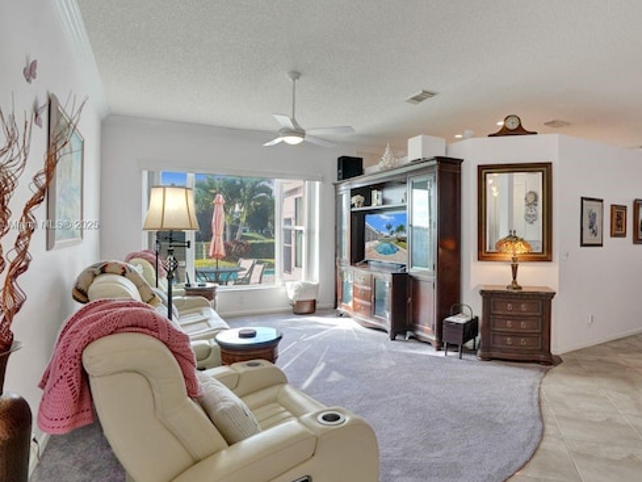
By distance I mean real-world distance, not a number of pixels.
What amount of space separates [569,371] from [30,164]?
444 cm

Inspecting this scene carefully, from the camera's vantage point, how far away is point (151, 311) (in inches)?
51.4

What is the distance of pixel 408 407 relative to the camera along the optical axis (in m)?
2.94

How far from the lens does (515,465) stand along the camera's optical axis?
218 centimetres

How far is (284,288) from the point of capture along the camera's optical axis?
6506 millimetres

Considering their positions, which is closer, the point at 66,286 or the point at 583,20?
the point at 583,20

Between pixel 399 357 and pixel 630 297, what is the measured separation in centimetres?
315

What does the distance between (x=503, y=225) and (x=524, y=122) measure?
66.5 inches

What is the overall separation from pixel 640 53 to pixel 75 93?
461cm

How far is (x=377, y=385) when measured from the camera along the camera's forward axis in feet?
11.1

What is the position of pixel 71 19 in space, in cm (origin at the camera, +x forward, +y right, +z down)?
(281, -168, -151)

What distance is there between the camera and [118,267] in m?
3.10

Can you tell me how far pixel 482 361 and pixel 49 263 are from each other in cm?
370

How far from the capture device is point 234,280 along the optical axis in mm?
6417

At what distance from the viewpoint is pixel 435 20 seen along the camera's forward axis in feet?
8.72

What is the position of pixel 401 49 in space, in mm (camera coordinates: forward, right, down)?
(3106, 650, -1544)

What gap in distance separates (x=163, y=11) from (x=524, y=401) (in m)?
3.84

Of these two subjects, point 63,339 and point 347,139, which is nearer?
point 63,339

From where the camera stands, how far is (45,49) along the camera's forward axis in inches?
98.3

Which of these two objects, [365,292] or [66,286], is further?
[365,292]

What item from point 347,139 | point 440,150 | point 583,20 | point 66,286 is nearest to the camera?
point 583,20

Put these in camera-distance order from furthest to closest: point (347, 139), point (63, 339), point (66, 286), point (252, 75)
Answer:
1. point (347, 139)
2. point (252, 75)
3. point (66, 286)
4. point (63, 339)

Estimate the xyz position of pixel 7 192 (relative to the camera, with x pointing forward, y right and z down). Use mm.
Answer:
(1235, -900, -143)
